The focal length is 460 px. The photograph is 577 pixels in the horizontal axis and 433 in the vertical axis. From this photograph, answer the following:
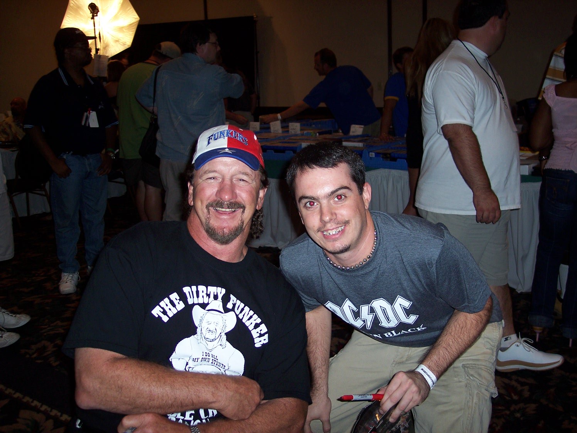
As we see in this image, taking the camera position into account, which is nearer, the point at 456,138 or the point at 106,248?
the point at 106,248

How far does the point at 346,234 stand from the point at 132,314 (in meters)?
0.68

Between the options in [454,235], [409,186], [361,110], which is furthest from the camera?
[361,110]

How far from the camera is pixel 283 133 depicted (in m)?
5.12

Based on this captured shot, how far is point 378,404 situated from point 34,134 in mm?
3001

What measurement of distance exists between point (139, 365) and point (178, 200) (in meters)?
2.41

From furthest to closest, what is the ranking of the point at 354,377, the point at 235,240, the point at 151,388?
the point at 354,377 > the point at 235,240 > the point at 151,388

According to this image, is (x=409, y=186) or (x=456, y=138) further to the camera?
(x=409, y=186)

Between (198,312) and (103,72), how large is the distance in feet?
16.3

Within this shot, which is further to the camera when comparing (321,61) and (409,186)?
(321,61)

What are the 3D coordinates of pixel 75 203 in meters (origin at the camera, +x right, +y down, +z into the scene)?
(-1.63, -0.10, 3.51)

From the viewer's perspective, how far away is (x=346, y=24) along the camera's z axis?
29.7ft

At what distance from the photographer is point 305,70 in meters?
9.63

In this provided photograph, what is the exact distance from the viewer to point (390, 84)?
438cm

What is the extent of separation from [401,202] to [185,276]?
8.81ft

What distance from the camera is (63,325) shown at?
316cm

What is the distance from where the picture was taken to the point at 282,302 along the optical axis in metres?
1.47

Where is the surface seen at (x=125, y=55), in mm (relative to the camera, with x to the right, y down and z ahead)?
(-2456, -2421, 6883)

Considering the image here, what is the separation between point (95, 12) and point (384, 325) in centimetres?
653

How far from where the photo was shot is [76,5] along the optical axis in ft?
21.9

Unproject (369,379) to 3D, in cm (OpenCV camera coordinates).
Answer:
(32, 65, 182)

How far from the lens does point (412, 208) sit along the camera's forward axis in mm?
3363

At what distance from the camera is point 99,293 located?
4.14 feet
